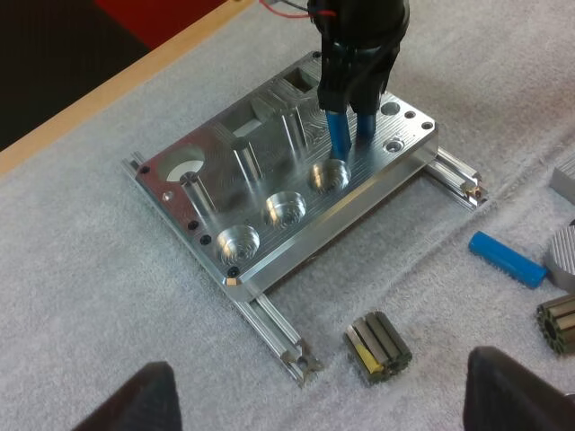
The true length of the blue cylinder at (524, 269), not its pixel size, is 2.4 in.
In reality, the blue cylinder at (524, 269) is 0.7 in wide.
